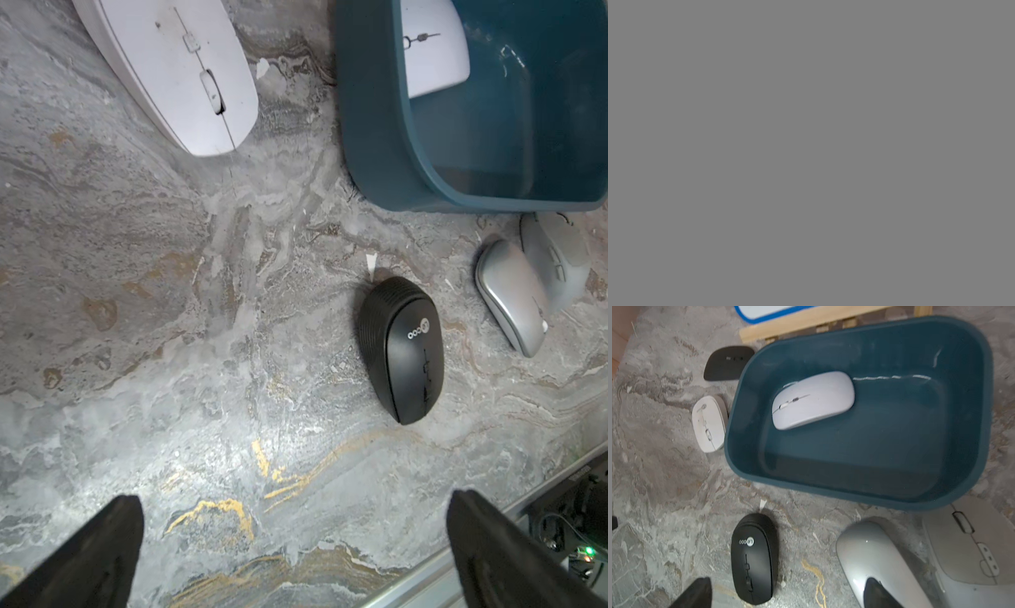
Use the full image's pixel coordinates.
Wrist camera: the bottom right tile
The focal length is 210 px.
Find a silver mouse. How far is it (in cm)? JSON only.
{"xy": [872, 553], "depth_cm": 20.5}
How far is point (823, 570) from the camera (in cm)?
23.8
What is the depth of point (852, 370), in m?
0.26
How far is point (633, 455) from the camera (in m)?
0.45
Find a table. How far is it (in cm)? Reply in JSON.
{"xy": [662, 478], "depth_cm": 39.2}
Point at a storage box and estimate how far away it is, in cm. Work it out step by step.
Pixel: (840, 492)
Edge pixels: (733, 401), (991, 417)
Size in pixels = √((991 - 733)² + (417 - 401)²) = 258 px
True size ≈ 25.1 cm
Depth = focal length · true size / size in pixels = 210 · 25.1 / 258 = 20.4 cm
